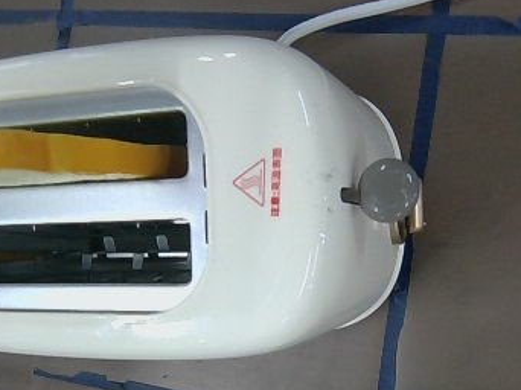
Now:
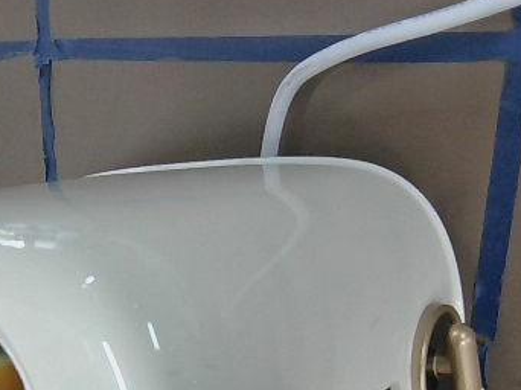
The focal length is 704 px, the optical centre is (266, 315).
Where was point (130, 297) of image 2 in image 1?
[283, 69]
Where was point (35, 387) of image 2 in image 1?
[209, 129]
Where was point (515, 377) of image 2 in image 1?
[433, 239]
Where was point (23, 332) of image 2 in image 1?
[208, 92]
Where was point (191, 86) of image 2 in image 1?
hidden
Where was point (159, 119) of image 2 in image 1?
hidden
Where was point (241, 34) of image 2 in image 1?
[243, 12]
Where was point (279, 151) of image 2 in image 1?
hidden
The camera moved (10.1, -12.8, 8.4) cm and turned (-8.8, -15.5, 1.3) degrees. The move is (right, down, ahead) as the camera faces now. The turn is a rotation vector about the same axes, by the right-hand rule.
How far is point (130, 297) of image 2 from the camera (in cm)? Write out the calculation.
Match in image 1: (283, 69)
Lens distortion: small
Without the rotation = (283, 69) rotated by (8.8, 15.5, -1.3) degrees = (481, -78)
Parallax in y = -78 − 297 = -375 px
Pixels from centre = -78 − 315 = -393 px
Depth = (focal length × move down − pixels from centre × move ahead) / parallax = (704 × (-12.8) − (-393) × 8.4) / (-375) = (-9011.2 − (-3301.2)) / (-375) = -5710 / (-375) = 15.2 cm
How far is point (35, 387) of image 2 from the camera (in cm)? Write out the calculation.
Match in image 1: (209, 129)
Lens distortion: small
Without the rotation = (209, 129) rotated by (8.8, 15.5, -1.3) degrees = (398, 2)
Parallax in y = 2 − 387 = -385 px
Pixels from centre = 2 − 315 = -313 px
Depth = (focal length × move down − pixels from centre × move ahead) / parallax = (704 × (-12.8) − (-313) × 8.4) / (-385) = (-9011.2 − (-2629.2)) / (-385) = -6382 / (-385) = 16.6 cm
